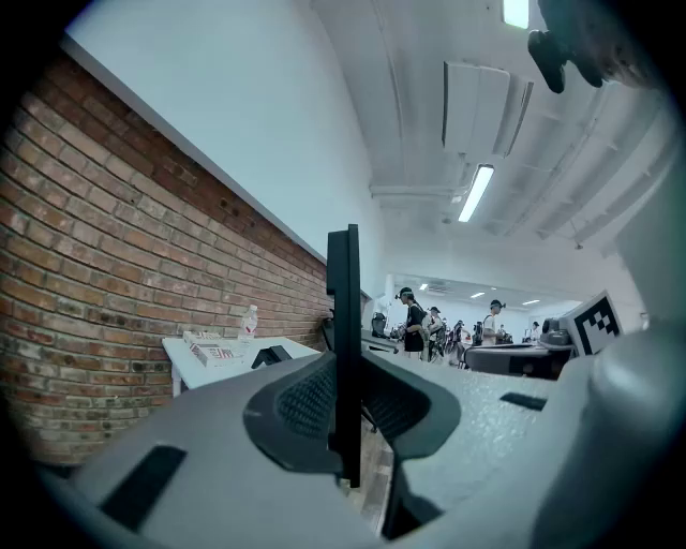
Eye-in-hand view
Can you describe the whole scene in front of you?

I see a large indoor room through a fisheye lens, with gripper fingers in the foreground and a brick wall on the left beside a table holding a bottle and some other items. In the background, several people are standing among equipment. Long lights shine from the ceiling above.

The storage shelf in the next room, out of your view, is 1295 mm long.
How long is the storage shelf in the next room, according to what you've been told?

1295 mm

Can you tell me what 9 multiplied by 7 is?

63

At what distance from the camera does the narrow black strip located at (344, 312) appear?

10.1cm

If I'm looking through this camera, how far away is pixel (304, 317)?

140.4cm

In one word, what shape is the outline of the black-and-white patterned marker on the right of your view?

Square

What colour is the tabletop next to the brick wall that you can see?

White

